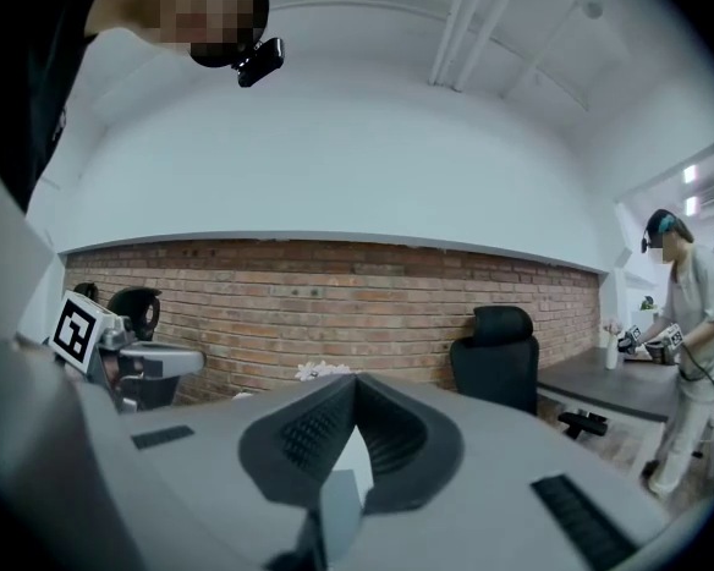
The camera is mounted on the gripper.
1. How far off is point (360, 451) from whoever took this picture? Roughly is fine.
Around 41 cm
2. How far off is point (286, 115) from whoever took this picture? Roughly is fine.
Around 76 cm
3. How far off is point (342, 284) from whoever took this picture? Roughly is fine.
Around 80 cm
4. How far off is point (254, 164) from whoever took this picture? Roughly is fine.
Around 70 cm
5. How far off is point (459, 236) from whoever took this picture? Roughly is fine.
Around 73 cm
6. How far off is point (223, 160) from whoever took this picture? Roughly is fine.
Around 69 cm
